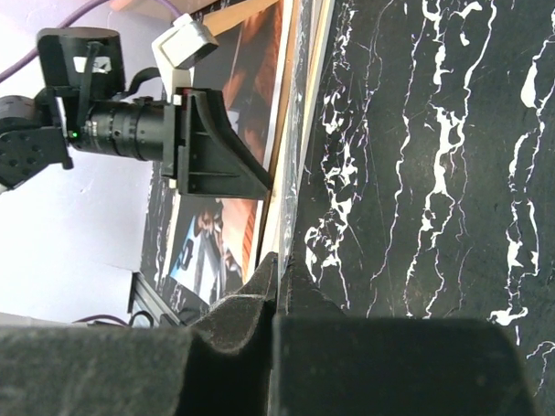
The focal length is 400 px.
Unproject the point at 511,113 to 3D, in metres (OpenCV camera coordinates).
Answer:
(0.146, -0.059, 0.237)

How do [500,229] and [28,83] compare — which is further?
[28,83]

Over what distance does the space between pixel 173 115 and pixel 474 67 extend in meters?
0.251

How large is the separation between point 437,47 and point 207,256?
0.415 m

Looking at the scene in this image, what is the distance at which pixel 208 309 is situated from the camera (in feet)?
1.869

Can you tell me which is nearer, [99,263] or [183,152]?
[183,152]

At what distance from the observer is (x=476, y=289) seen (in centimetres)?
24.6

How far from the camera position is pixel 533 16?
0.230m

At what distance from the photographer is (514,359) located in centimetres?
3.0

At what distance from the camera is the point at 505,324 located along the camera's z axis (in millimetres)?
229

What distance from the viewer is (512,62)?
0.239 m

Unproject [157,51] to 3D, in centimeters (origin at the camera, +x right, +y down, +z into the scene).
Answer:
(-10.9, -14.3, 37.1)

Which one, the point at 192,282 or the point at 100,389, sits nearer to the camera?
the point at 100,389

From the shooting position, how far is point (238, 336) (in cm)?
7.1

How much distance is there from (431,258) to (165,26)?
78.2cm

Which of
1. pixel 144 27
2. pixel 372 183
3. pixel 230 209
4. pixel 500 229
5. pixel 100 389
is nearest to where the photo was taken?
pixel 100 389

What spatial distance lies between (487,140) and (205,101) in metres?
0.243

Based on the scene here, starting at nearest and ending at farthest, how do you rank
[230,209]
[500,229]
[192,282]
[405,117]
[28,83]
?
1. [500,229]
2. [405,117]
3. [230,209]
4. [192,282]
5. [28,83]

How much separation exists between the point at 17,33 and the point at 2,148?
0.488 m

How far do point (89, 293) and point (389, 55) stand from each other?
0.784 meters

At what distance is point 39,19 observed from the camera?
2.408ft

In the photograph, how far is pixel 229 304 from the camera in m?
0.092

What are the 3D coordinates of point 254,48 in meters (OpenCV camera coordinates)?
(-0.028, -0.204, 0.513)
